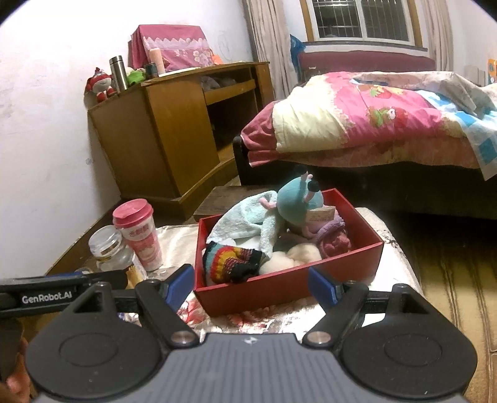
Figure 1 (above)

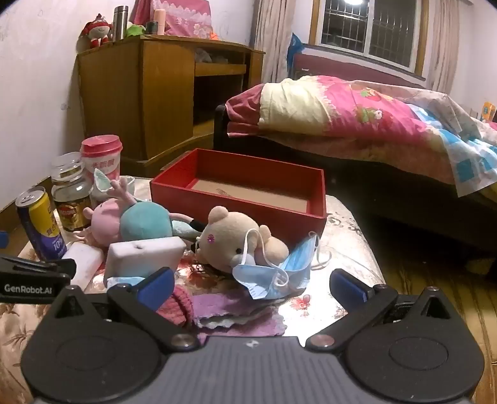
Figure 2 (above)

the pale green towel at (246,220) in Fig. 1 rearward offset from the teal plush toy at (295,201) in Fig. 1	52 mm
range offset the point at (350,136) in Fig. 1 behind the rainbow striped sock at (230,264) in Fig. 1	188 mm
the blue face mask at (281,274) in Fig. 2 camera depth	241 mm
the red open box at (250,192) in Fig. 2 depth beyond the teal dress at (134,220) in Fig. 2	220 mm
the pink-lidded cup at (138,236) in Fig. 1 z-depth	390 mm
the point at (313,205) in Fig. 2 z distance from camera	432 mm
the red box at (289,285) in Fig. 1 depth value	315 mm
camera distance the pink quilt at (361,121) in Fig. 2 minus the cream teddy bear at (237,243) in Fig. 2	258 mm
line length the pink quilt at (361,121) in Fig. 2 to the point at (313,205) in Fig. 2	271 mm
